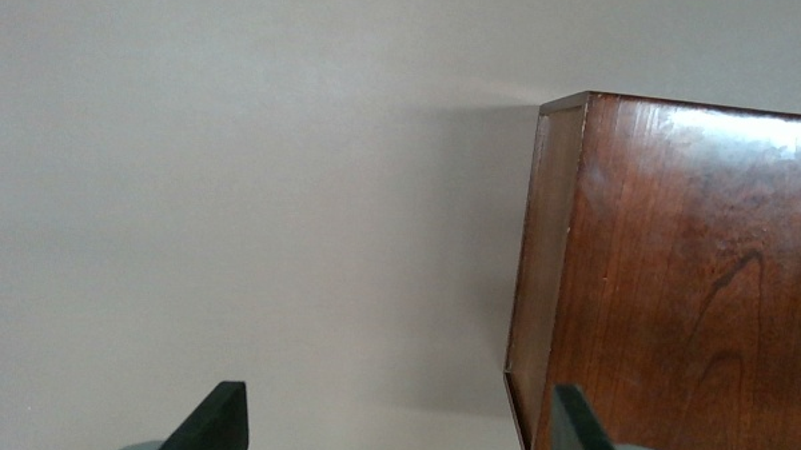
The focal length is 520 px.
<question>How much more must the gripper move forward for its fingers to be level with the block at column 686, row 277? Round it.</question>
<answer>It's 27 centimeters.</answer>
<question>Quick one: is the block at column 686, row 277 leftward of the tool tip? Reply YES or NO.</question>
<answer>NO.</answer>
